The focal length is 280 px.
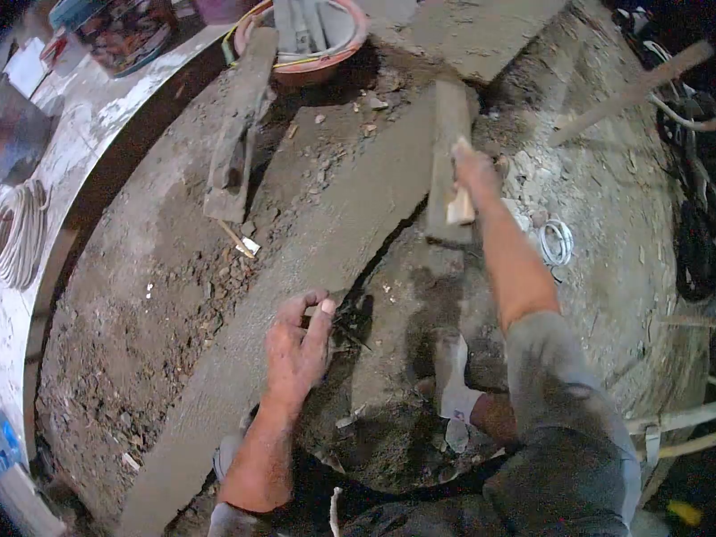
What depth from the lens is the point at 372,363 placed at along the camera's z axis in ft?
1.984

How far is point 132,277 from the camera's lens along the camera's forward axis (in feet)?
1.740

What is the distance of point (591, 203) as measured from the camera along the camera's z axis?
76.7 centimetres

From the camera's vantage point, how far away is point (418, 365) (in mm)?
620

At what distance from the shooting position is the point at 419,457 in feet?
2.007

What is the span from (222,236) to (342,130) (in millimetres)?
386

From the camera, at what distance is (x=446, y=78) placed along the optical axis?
20.96 inches

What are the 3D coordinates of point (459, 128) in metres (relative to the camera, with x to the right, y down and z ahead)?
(0.220, -0.306, 0.514)

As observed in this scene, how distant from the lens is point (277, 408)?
0.819 ft

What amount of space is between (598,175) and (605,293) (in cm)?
49.9

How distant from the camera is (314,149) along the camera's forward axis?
617 mm

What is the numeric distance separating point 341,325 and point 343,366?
96 millimetres

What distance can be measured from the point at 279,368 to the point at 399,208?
44.8cm

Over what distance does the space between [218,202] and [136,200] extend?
0.862 feet

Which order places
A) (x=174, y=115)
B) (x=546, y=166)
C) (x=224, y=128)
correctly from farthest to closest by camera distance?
1. (x=546, y=166)
2. (x=174, y=115)
3. (x=224, y=128)

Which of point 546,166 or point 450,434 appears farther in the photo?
point 546,166

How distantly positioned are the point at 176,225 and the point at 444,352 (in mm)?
699

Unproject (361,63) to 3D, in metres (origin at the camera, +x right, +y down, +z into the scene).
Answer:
(0.011, -0.584, 0.627)

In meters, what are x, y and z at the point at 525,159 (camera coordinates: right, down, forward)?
(0.496, -0.328, 0.663)

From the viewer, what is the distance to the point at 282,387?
0.841 ft

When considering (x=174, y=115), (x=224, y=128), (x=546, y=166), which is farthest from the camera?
(x=546, y=166)

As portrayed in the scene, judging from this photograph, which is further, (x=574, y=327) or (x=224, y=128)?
(x=574, y=327)

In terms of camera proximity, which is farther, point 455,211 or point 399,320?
point 399,320
